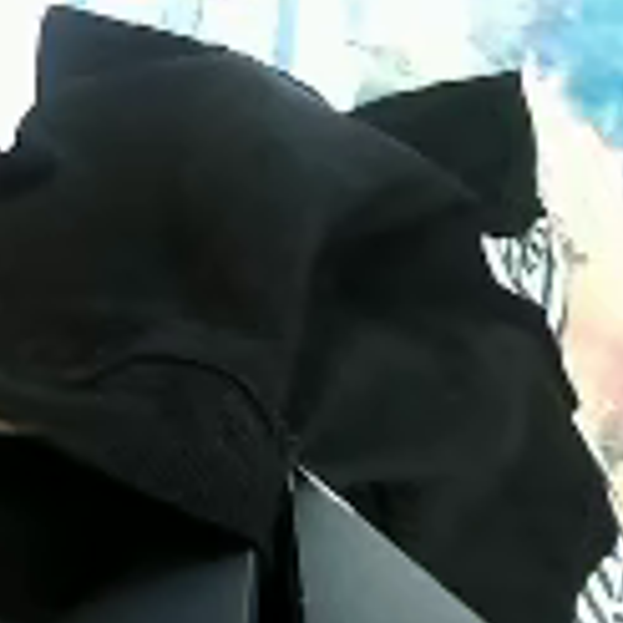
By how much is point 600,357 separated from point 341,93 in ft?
0.493

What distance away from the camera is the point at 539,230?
1.549ft

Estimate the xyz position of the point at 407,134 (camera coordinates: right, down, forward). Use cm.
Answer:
(3.8, -7.0, 46.7)

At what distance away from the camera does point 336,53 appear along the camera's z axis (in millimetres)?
462

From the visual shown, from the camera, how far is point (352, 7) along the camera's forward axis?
0.460 meters

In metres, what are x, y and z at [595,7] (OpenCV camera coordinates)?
(0.109, -0.117, 0.462)

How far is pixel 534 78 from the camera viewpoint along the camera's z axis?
18.36 inches

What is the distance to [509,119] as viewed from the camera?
46.8 centimetres

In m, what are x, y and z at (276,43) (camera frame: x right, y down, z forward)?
(-0.014, -0.105, 0.461)

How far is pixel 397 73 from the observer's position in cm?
46.5

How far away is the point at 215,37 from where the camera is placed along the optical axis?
459 millimetres

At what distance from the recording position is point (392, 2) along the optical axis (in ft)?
1.509

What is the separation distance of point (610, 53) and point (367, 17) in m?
0.096

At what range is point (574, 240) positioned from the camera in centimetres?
47.6

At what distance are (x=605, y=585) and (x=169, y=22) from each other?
0.928ft
